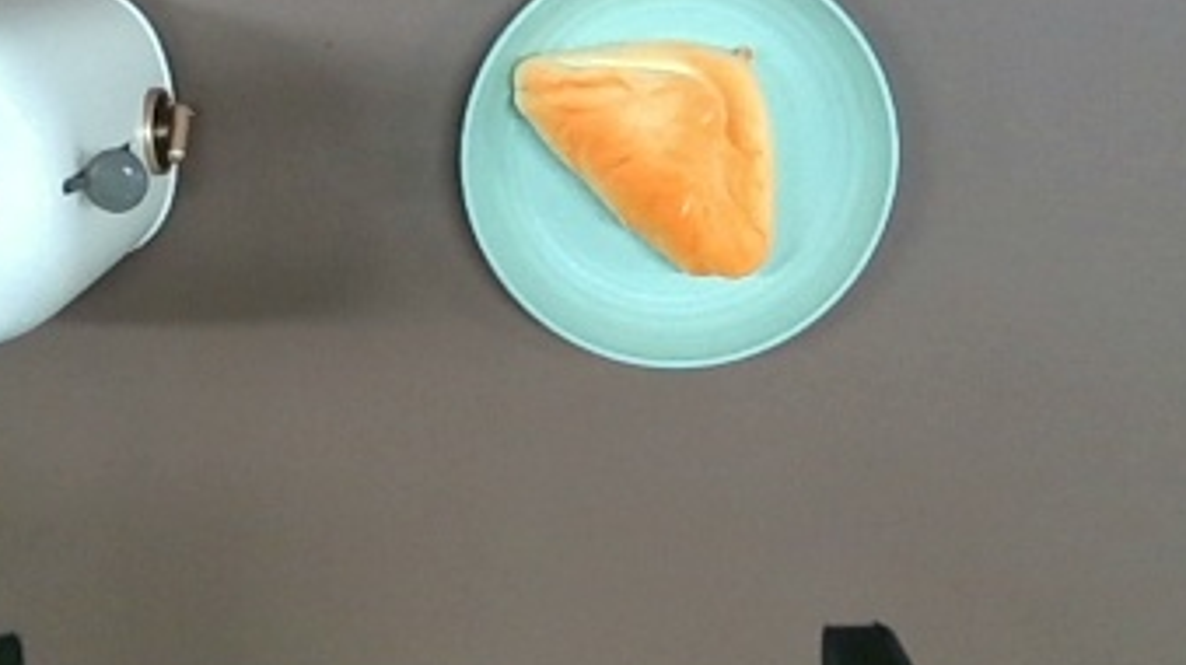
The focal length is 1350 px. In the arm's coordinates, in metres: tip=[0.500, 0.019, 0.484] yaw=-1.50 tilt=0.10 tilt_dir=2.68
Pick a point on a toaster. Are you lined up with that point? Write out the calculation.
Toaster: pixel (12, 169)
Where the gripper would land: (555, 54)
Error right in the picture: about -0.192 m
Error up in the picture: about -0.018 m
Picture right, in the arm's axes = (cos(yaw), sin(yaw)) = (cos(-1.50), sin(-1.50)) = (0.071, -0.997)
Picture up, in the arm's axes = (-sin(yaw), cos(yaw)) = (0.997, 0.071)
Move = error right * picture right + error up * picture up = -0.192 * (0.071, -0.997) + (-0.018) * (0.997, 0.071) = (-0.032, 0.190) m
Goal = tip + move = (0.500, 0.019) + (-0.032, 0.190) = (0.468, 0.209) m
Distance to move = sqrt((-0.032)^2 + 0.190^2) = 0.193 m
Lined up (within 0.02 m)? 0.193 >= 0.02, so no
